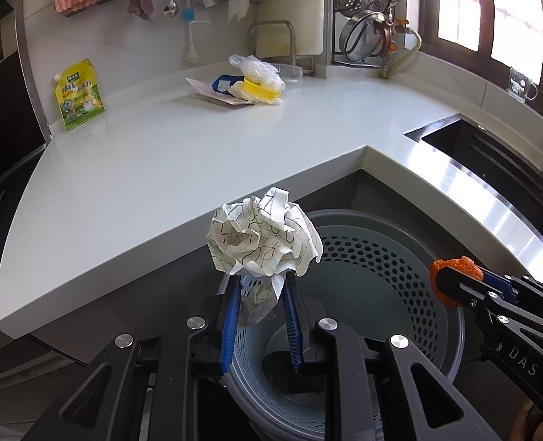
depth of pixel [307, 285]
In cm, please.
37 cm.
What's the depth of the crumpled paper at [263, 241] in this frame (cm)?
11 cm.
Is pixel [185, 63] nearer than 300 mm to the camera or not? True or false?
False.
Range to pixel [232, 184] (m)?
0.22 m.
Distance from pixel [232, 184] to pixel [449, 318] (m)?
0.28 m.
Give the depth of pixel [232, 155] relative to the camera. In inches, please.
10 in.
